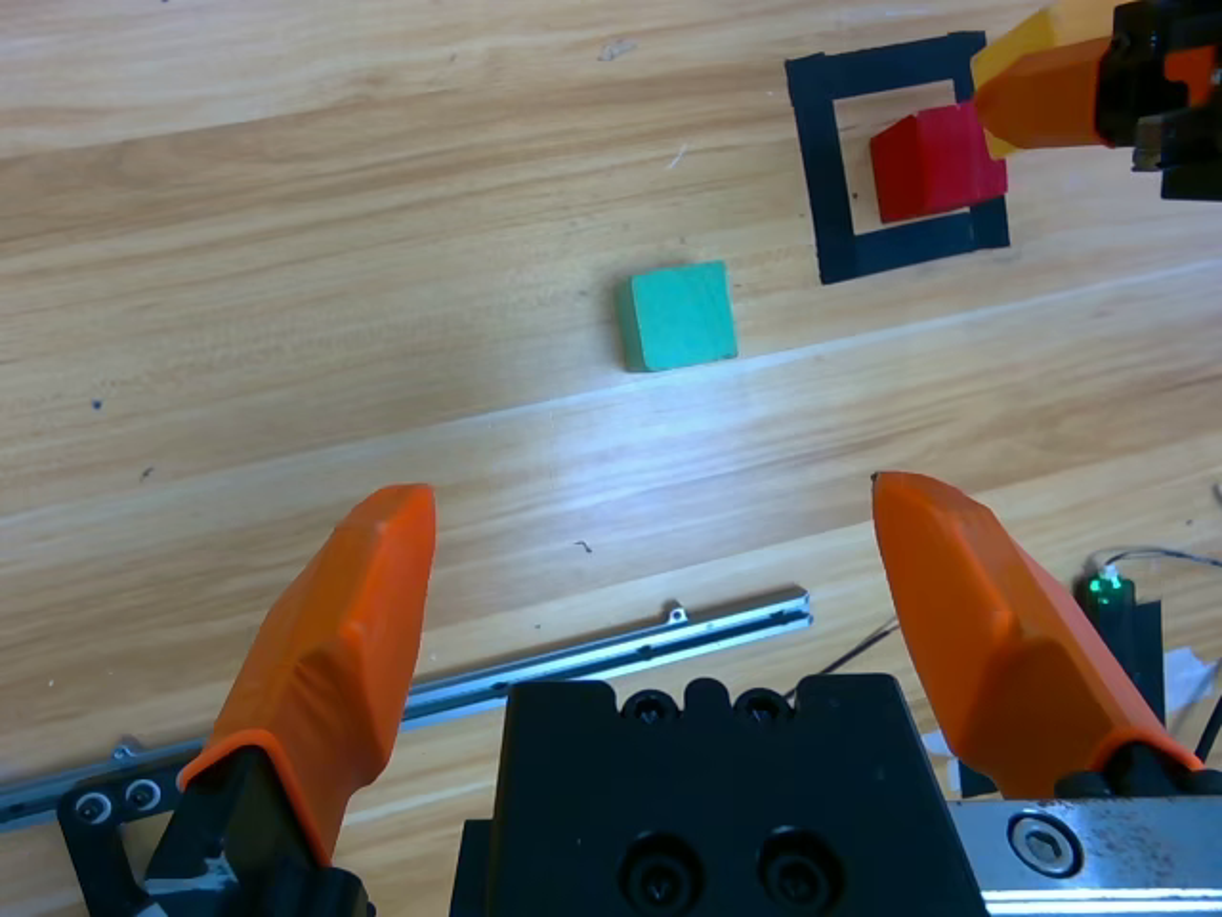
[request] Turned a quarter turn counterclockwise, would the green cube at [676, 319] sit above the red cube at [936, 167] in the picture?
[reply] No.
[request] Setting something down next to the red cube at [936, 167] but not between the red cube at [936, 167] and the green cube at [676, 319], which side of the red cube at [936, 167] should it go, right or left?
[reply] Right.
